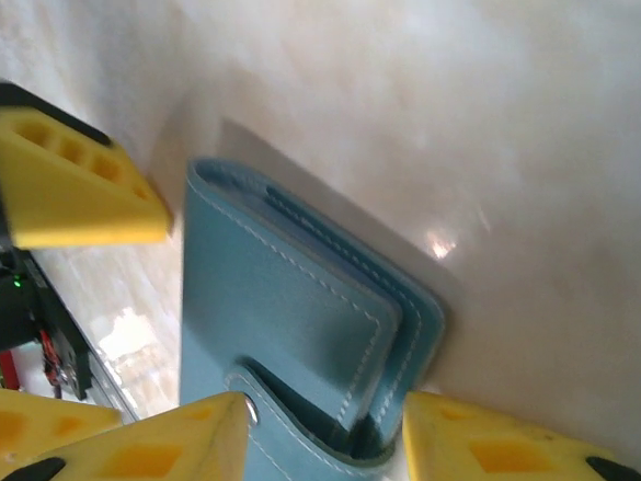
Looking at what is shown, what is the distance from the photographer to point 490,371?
8.3 centimetres

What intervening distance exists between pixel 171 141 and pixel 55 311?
27.1cm

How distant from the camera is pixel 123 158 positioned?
0.163m

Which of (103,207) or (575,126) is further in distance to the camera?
(103,207)

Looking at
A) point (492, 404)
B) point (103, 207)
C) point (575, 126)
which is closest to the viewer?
point (575, 126)

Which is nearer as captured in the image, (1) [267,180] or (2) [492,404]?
(2) [492,404]

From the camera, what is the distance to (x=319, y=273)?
8.9cm

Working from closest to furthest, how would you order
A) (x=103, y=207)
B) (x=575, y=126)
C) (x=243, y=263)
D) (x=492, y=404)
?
(x=575, y=126) → (x=492, y=404) → (x=243, y=263) → (x=103, y=207)

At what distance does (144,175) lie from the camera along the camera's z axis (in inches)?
6.81

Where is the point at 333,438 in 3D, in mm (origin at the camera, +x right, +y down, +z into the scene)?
(3, 46, 100)

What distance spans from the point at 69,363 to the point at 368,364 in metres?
0.345

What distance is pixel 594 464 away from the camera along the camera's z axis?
61 mm

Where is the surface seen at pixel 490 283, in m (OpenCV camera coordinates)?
(0.031, 0.008, 0.079)

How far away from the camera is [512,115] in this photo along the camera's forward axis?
0.069m

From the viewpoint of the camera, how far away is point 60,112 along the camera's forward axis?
0.155m

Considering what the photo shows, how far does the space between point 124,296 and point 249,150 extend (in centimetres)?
14.9

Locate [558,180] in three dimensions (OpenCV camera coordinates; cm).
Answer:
(3.7, -0.9, 6.7)

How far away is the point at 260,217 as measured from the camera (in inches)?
3.98

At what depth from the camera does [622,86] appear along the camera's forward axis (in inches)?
2.28

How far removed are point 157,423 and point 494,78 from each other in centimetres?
8.2

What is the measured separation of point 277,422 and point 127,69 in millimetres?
135

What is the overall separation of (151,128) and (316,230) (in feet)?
0.296

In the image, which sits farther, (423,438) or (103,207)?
(103,207)
